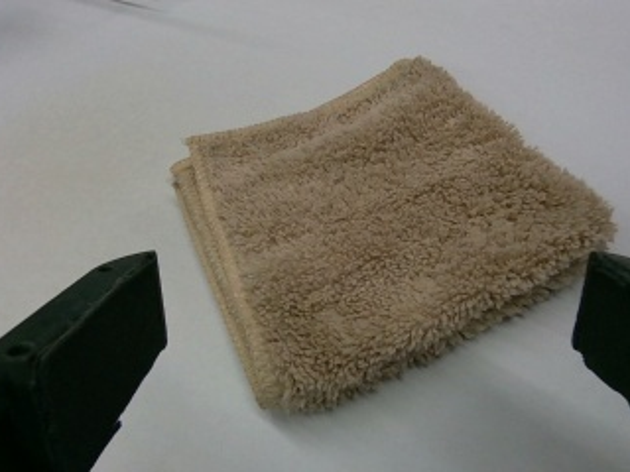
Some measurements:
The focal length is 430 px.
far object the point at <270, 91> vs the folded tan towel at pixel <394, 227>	point at <270, 91>
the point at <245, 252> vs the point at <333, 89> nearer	point at <245, 252>
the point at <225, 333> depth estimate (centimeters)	15.5
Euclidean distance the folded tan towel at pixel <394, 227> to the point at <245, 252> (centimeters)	5.5
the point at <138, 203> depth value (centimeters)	21.0
